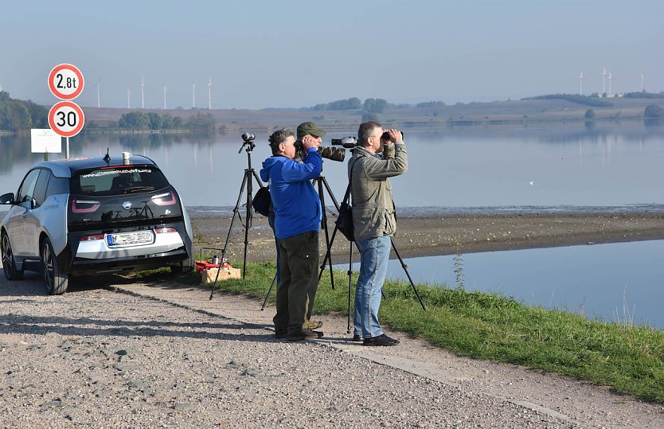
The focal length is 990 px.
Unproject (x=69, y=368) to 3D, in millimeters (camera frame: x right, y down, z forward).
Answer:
(-2036, 1192, 7676)

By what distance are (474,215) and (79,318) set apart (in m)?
21.2

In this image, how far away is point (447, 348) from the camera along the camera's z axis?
822 cm

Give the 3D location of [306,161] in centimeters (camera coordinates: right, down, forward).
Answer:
(-21, -44, 820)

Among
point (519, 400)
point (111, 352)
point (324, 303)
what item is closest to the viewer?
point (519, 400)

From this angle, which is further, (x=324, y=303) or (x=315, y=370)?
(x=324, y=303)

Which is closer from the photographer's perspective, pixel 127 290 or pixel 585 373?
pixel 585 373

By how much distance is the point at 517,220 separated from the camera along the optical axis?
2761cm

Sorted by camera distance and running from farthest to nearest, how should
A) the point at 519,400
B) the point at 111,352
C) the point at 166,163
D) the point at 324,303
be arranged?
the point at 166,163 → the point at 324,303 → the point at 111,352 → the point at 519,400

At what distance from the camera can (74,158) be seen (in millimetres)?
12656

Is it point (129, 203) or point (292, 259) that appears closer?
point (292, 259)

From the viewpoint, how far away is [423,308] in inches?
388

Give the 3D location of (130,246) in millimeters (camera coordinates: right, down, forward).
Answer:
(-2354, 371, 11539)

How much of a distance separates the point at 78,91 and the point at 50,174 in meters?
4.82

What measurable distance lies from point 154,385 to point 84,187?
5.21 meters

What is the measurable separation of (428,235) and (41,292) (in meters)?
12.9

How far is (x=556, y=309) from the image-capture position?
37.8ft

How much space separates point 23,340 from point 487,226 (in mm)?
18289

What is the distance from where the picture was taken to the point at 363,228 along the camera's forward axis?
7992 millimetres

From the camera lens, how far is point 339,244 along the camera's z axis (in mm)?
21859

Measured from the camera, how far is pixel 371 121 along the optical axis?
315 inches

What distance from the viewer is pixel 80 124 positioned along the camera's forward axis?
55.7ft

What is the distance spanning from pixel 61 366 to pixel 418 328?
3117 millimetres
